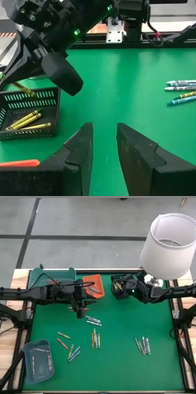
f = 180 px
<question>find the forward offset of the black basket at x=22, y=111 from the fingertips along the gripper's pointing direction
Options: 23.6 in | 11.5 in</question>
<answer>11.5 in</answer>
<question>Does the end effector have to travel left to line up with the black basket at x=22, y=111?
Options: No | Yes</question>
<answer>Yes</answer>
